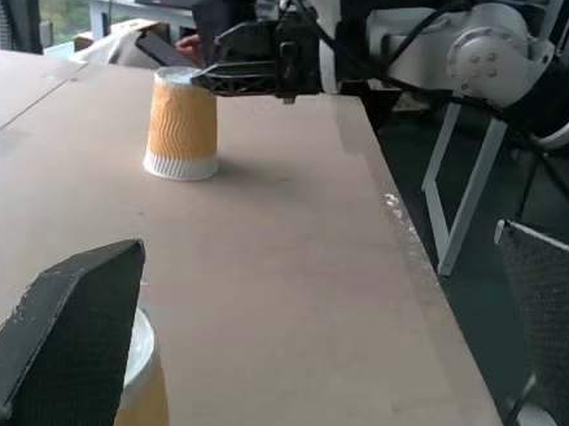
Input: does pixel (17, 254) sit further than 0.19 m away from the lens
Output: yep
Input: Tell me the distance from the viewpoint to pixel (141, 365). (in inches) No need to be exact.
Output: approx. 6 in
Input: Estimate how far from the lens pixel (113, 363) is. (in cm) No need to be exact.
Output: approx. 8 cm
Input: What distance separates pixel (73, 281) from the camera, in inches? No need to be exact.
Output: approx. 3 in
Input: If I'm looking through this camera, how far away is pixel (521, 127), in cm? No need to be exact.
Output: approx. 39 cm
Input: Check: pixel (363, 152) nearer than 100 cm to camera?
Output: yep
